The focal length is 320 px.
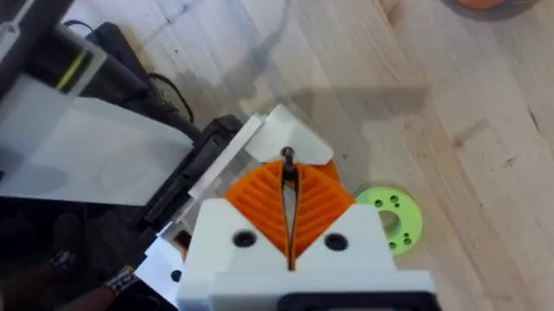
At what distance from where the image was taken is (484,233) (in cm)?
39.6

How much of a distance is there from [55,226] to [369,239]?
5.661 feet

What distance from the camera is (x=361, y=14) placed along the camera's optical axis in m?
0.367

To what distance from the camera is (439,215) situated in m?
0.398

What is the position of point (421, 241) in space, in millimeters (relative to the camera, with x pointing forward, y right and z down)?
(407, 182, 117)

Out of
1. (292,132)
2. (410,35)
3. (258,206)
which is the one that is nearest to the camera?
(258,206)

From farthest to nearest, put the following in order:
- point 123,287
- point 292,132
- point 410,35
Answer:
point 123,287 > point 410,35 > point 292,132

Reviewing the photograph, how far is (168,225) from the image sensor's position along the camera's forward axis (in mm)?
250

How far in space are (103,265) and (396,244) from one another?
153.5 cm

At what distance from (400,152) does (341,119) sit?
83 millimetres

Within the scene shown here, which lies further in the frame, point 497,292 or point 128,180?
point 497,292

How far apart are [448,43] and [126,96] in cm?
34.2

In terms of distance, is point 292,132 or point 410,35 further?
point 410,35

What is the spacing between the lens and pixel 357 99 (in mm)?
385

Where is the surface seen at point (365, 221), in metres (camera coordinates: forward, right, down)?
(0.133, 0.036, 0.030)

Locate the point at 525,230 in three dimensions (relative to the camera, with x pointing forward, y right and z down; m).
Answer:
(0.389, 0.302, 0.098)

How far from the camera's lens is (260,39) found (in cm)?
38.5

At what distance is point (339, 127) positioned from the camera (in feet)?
1.289

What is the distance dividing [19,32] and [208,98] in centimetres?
30.7

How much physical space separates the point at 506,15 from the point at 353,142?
217 millimetres

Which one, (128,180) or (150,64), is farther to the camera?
(150,64)

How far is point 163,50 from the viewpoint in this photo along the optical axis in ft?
1.319

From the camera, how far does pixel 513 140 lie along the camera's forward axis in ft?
1.221
